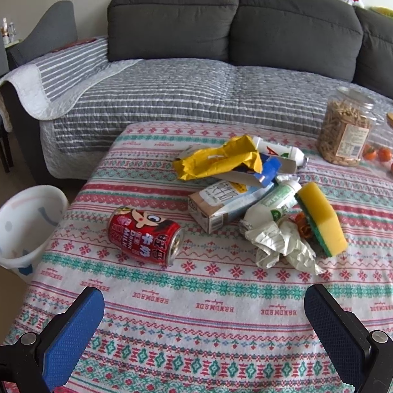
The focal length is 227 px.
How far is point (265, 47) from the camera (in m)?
0.818
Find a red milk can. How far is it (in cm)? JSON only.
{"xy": [145, 236], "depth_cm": 25.6}
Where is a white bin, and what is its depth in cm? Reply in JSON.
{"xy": [25, 230], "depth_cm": 41.2}
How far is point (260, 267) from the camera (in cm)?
26.8
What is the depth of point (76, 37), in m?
0.815
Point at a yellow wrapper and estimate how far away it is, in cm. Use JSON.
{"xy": [218, 159], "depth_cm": 32.5}
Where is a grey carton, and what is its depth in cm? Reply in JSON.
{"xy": [225, 205], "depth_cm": 30.9}
